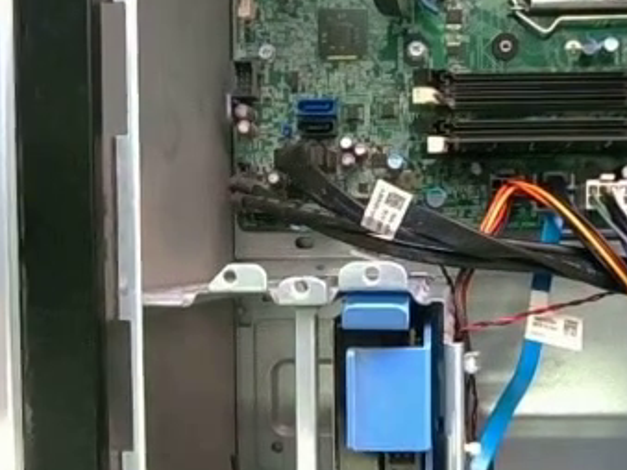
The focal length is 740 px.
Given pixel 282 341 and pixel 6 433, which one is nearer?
pixel 282 341

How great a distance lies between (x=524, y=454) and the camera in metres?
0.325

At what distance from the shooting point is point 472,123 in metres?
0.307

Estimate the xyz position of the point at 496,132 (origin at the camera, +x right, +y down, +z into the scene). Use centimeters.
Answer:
(7.7, -4.3, 30.2)

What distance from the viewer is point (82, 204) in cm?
17.8

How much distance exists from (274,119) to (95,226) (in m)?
0.162

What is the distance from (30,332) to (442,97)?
0.190m

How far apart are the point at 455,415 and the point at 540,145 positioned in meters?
0.142

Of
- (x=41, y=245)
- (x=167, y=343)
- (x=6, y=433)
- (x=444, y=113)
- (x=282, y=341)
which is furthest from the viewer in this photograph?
(x=6, y=433)

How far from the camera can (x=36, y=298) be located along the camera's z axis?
180 millimetres

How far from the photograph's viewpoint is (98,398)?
0.586 ft

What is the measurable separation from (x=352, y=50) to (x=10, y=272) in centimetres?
19.6

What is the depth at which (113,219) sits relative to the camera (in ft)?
0.601

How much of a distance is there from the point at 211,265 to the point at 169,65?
0.081 m

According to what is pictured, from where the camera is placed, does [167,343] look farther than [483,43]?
No

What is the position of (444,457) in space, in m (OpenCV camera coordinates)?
(0.035, 0.059, 0.190)

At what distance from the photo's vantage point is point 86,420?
178 mm

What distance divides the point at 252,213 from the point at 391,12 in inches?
4.00

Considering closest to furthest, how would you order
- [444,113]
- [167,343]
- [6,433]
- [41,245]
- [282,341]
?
[41,245] < [167,343] < [444,113] < [282,341] < [6,433]

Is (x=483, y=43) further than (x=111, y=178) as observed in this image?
Yes

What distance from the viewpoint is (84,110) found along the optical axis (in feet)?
0.586

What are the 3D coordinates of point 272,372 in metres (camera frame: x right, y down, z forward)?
(-0.018, 0.064, 0.344)

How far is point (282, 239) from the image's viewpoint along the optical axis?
335mm
